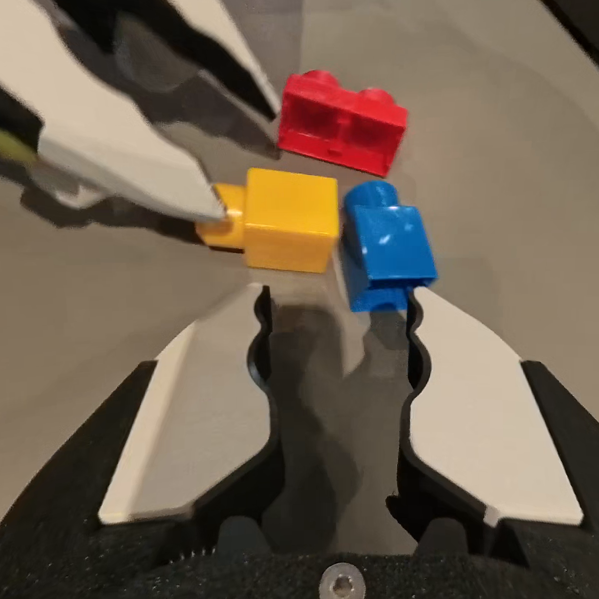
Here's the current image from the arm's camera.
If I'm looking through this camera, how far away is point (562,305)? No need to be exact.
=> It's roughly 20cm from the lens.
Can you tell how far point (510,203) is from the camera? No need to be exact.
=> 23cm or so.
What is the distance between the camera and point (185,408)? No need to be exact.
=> Maybe 8cm.
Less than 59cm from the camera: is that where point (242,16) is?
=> yes
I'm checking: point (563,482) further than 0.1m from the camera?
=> no
